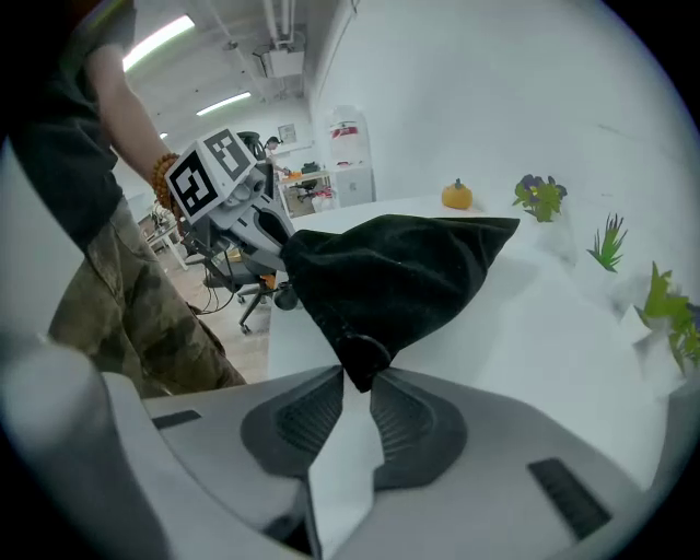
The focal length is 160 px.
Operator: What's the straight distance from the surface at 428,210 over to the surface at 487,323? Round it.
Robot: ~40 cm
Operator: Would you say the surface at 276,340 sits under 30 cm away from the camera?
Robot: yes
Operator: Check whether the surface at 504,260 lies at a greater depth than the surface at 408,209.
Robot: no
